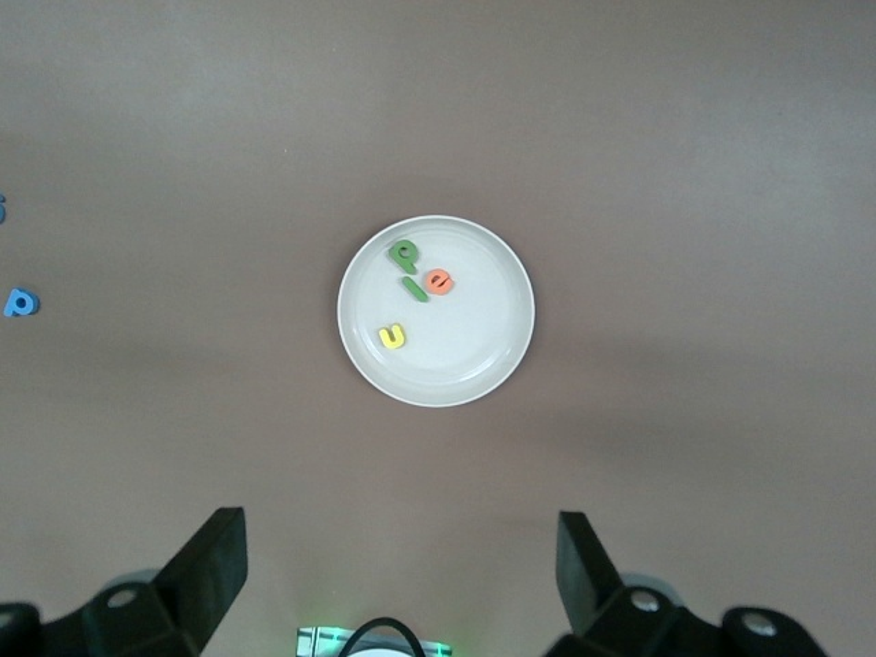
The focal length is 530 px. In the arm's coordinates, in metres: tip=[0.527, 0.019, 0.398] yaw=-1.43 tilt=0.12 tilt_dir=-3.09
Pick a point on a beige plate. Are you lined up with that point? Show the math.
Beige plate: pixel (437, 378)
Where the gripper would land: (431, 300)
Gap right in the picture: about 0.006 m
Gap up in the picture: about -0.085 m
Picture right, in the arm's axes = (cos(yaw), sin(yaw)) = (cos(-1.43), sin(-1.43)) = (0.140, -0.990)
Picture up, in the arm's axes = (-sin(yaw), cos(yaw)) = (0.990, 0.140)
Move = gap right * picture right + gap up * picture up = 0.006 * (0.140, -0.990) + (-0.085) * (0.990, 0.140) = (-0.083, -0.018) m
Target = tip + move = (0.527, 0.019) + (-0.083, -0.018) = (0.444, 0.001) m
Length of the move = sqrt((-0.083)^2 + (-0.018)^2) = 0.085 m
Lined up (within 0.02 m)? 0.085 >= 0.02, so no
